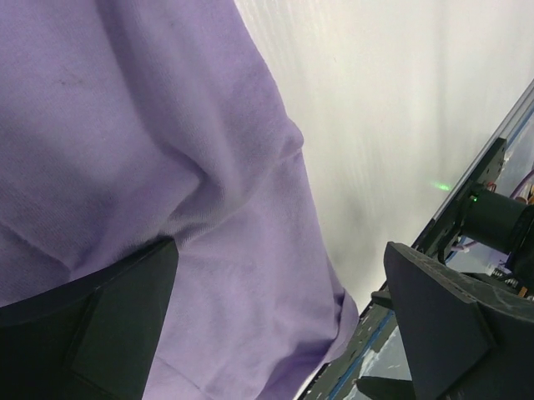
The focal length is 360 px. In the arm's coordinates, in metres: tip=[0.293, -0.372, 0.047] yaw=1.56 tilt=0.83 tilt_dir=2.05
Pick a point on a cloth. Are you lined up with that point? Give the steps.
Cloth: pixel (140, 150)
Spot straight below the gripper: (239, 221)
Error right in the image ≈ -0.037 m
Error up in the image ≈ 0.044 m
Image right, in the arm's axes = (cos(yaw), sin(yaw)) = (cos(1.56), sin(1.56)) = (0.011, 1.000)
Image up, in the arm's axes = (-sin(yaw), cos(yaw)) = (-1.000, 0.011)
Move = error right × image right + error up × image up = -0.037 × (0.011, 1.000) + 0.044 × (-1.000, 0.011) = (-0.044, -0.037) m
Target = tip + move = (0.293, -0.372) + (-0.044, -0.037) = (0.249, -0.409) m
Distance to move = √((-0.044)² + (-0.037)²) = 0.057 m
Lined up (within 0.02 m)? 0.057 ≥ 0.02, so no
